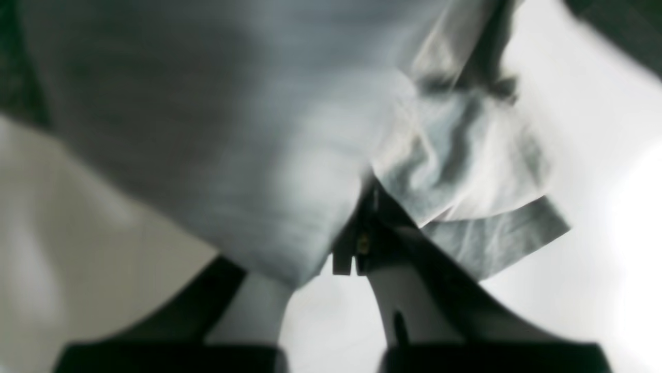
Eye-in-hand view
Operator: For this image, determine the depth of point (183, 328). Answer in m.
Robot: 0.051
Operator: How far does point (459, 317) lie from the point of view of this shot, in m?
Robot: 0.054
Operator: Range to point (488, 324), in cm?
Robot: 5.3
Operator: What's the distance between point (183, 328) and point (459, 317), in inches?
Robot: 2.0
